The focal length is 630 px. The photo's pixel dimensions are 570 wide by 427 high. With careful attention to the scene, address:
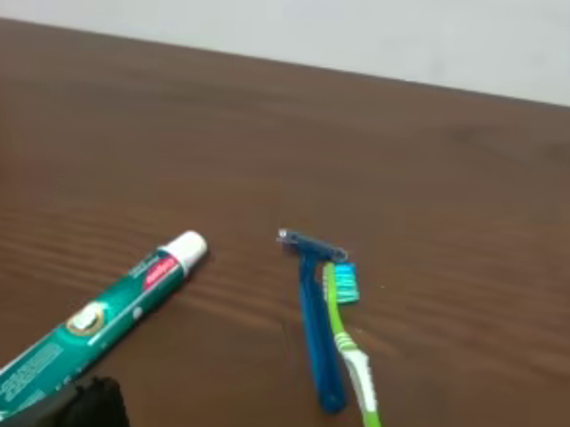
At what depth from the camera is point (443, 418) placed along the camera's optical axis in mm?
289

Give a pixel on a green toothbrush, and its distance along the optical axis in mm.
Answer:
(370, 416), 281 mm

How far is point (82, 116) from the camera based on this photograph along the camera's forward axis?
21.21 inches

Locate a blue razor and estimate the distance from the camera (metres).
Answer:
(313,319), 0.334 metres

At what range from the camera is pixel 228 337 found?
338 millimetres

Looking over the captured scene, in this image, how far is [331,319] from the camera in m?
0.333

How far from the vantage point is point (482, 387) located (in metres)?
0.302

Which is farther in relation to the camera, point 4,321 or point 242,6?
point 242,6

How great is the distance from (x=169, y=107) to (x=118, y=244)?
0.185 meters

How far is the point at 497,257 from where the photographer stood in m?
0.383

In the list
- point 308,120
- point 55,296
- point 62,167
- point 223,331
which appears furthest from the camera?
point 308,120

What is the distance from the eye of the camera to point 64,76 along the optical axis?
1.987 feet

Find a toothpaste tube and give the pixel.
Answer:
(80, 341)

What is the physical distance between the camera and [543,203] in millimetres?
432

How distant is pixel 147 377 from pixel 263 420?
0.061 metres

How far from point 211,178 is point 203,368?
0.565 ft

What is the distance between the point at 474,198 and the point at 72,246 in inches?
10.36

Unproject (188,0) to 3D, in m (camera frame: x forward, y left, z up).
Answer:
(0.635, 0.092, 0.209)

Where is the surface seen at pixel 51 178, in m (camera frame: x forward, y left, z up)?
(0.463, 0.155, 0.024)

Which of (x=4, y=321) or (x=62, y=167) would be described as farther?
(x=62, y=167)
